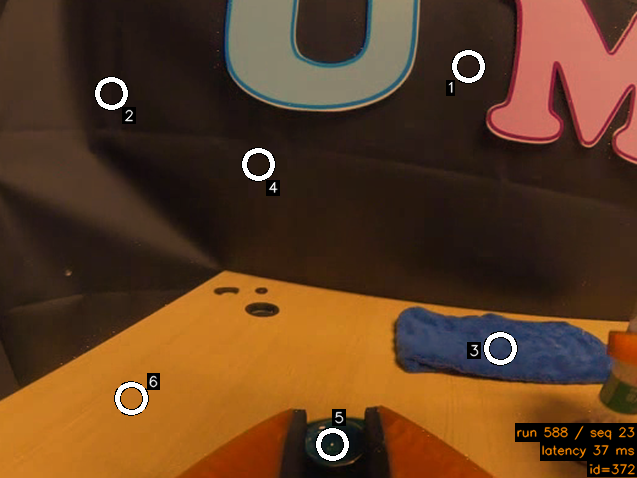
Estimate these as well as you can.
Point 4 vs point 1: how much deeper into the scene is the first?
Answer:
~14.3 centimetres
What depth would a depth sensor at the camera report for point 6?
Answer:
~34.5 centimetres
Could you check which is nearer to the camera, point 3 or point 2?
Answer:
Point 3
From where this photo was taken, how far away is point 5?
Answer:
~11.9 centimetres
